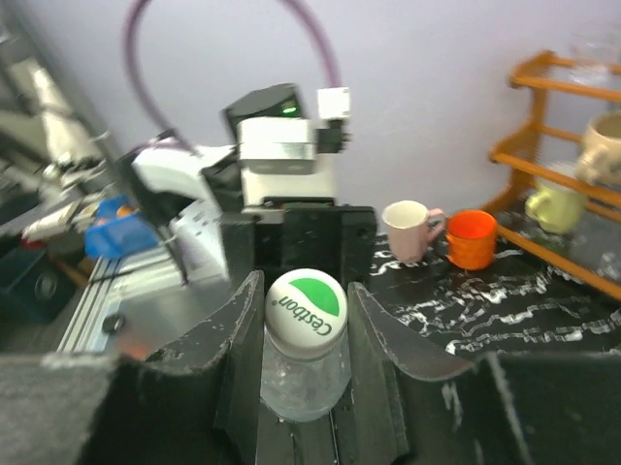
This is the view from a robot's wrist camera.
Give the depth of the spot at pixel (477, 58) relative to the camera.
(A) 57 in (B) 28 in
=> (B)
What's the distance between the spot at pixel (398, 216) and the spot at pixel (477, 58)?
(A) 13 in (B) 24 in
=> (A)
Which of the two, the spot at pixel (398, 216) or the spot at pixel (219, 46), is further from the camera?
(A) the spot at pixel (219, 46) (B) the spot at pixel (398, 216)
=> (B)
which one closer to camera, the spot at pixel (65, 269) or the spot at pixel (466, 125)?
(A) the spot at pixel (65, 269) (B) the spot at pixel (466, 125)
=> (B)
